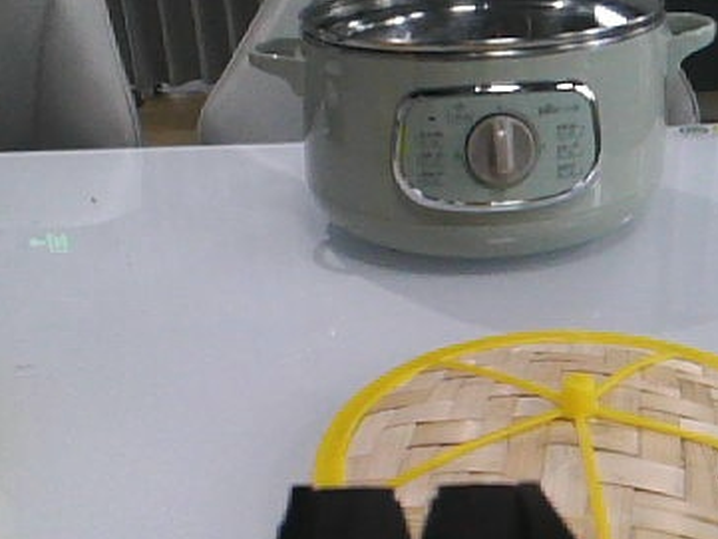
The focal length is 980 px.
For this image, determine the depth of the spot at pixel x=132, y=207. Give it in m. The camera is 0.760 m from the spot at pixel x=132, y=207.
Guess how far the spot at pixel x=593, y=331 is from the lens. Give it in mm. 536 mm.
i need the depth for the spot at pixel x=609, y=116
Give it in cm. About 57.7 cm from the camera.
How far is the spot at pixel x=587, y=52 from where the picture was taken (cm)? It's about 55.8 cm away.
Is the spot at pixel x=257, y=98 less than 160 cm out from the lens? Yes
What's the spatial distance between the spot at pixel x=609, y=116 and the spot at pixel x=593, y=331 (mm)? My estimate is 133 mm.
